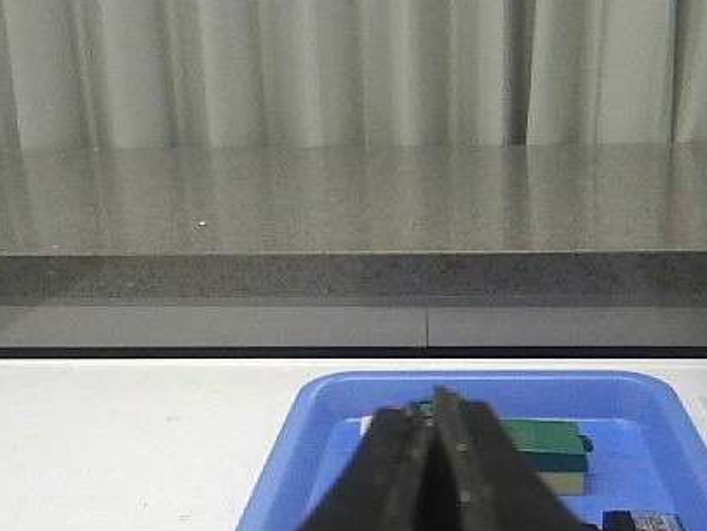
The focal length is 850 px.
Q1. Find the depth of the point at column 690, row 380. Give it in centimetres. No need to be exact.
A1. By my estimate, the point at column 690, row 380 is 67cm from the camera.

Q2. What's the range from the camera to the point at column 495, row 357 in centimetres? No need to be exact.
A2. The range from the camera to the point at column 495, row 357 is 75cm.

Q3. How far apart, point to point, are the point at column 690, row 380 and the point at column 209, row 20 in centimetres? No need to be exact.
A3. The actual distance between the point at column 690, row 380 and the point at column 209, row 20 is close to 85cm.

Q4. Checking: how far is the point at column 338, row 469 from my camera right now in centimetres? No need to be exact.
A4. Looking through the camera, the point at column 338, row 469 is about 57cm away.

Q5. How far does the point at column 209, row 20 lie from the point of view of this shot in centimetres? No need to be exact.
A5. The z-distance from the camera to the point at column 209, row 20 is 122cm.

